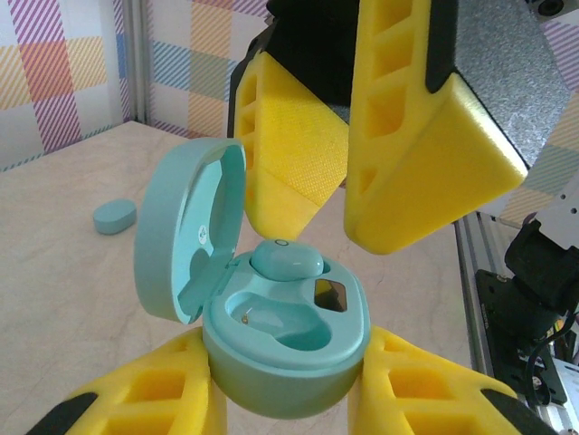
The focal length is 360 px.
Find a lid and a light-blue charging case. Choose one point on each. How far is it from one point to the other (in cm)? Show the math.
Lid: at (169, 278), depth ≈ 6.4 cm
Light-blue charging case: at (286, 349), depth ≈ 6.9 cm
Difference across the image ≈ 2.6 cm
Depth difference = 6.9 − 6.4 = 0.5 cm
Total distance = √(difference across the image² + depth difference²) = √(2.6² + 0.5²) = 2.6 cm
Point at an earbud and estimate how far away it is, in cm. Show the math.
Position in the image: (280, 260)
Opposite edges: (252, 256), (323, 267)
Apparent size = √((323 − 252)² + (267 − 256)²) = 72 px
Physical size ≈ 2.0 cm
Distance from the camera = focal length × physical size ÷ apparent size = 360 × 2.0 ÷ 72 = 10.0 cm
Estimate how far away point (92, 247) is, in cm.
44.6
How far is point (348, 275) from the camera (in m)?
0.10
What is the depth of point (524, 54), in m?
0.07
